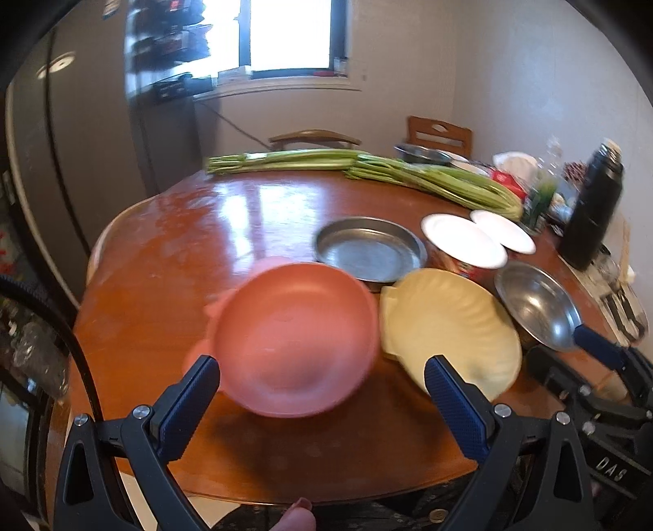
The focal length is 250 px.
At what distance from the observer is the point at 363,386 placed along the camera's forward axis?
0.620ft

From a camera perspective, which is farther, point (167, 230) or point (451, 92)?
point (451, 92)

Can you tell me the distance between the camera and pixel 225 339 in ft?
0.636

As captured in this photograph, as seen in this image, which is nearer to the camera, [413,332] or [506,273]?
[413,332]

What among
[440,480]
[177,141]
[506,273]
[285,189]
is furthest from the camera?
[177,141]

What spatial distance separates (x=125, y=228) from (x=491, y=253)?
609 millimetres

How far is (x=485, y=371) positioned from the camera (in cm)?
17.9

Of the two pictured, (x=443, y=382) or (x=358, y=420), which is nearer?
(x=443, y=382)

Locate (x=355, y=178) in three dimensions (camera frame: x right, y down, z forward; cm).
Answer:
(7.2, -24.2, 53.2)

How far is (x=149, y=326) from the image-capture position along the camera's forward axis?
8.53 inches

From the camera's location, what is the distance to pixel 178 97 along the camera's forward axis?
2.132 feet

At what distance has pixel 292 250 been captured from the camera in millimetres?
320

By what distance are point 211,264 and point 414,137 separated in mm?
1252

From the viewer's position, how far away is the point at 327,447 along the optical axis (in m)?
0.152

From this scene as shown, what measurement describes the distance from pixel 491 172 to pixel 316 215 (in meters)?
0.468

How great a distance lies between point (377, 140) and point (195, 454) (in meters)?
1.578

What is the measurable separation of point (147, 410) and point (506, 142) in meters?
1.429

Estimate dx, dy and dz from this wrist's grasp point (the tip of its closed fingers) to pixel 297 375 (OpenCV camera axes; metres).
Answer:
(-0.020, 0.036, 0.055)

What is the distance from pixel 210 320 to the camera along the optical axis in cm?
23.1

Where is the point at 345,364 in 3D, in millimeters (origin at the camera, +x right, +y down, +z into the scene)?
(17, 62, 189)

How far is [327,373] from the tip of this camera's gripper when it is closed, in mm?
65

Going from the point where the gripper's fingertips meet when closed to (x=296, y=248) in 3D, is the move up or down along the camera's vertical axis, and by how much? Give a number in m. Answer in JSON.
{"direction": "up", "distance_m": 0.082}

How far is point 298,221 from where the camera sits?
1.241 ft

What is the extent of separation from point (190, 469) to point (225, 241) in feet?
0.949

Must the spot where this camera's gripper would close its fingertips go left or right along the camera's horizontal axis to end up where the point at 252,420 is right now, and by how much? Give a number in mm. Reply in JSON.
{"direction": "left", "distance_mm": 54}

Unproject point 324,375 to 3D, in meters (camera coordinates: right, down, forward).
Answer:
(0.001, 0.070, 0.185)

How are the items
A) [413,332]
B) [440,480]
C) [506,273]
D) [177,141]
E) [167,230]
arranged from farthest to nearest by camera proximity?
[177,141], [167,230], [506,273], [413,332], [440,480]
